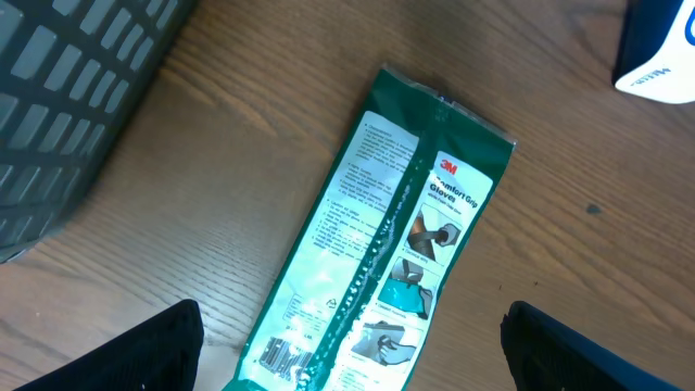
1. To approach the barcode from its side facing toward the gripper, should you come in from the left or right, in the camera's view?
Right
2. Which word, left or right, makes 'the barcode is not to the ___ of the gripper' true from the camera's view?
Right
